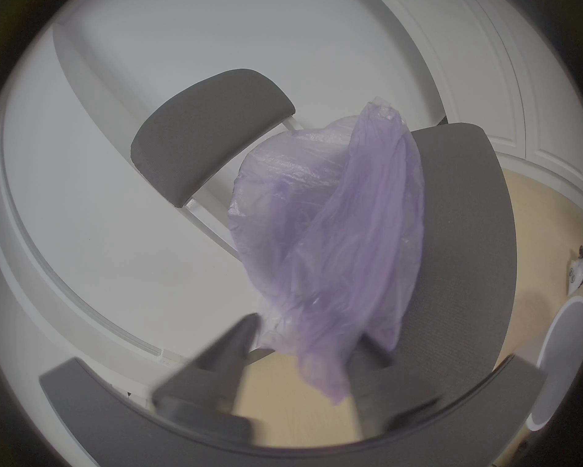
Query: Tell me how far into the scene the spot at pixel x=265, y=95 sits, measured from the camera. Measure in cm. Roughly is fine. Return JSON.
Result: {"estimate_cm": 32}
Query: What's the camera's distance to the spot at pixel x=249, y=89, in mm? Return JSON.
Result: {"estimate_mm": 301}
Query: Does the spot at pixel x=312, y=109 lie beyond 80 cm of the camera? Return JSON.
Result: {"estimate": false}
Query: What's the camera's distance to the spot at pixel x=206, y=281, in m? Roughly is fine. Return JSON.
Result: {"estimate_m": 0.39}
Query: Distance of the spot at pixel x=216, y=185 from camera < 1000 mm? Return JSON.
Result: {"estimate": true}
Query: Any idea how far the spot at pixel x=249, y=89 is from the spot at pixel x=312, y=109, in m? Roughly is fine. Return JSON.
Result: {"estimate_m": 0.32}
